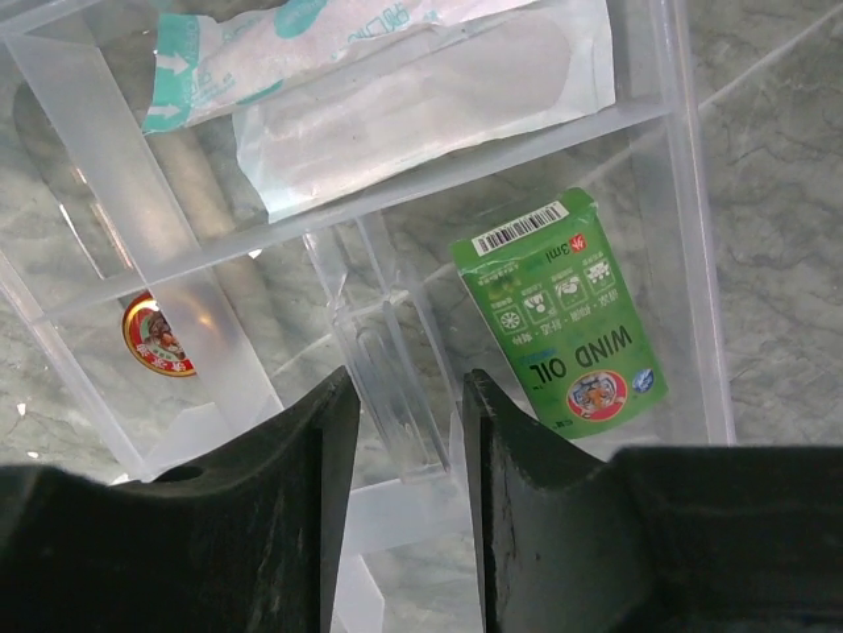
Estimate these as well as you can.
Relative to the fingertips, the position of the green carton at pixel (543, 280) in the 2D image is higher.
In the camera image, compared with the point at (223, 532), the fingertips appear higher.
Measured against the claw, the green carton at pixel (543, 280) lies right.
